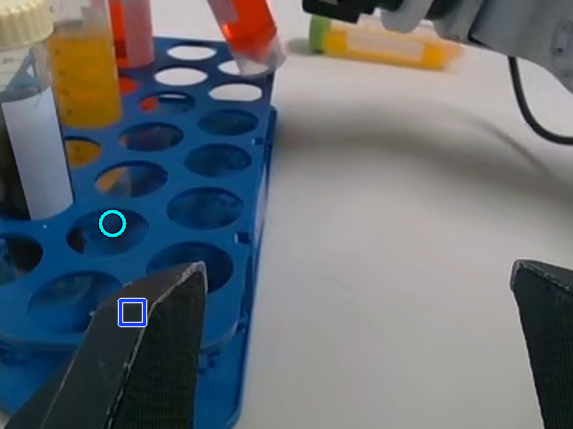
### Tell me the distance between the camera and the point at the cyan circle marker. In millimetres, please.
235 millimetres.

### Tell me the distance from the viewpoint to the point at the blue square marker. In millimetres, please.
79 millimetres.

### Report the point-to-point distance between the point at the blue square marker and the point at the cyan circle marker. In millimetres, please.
162 millimetres.

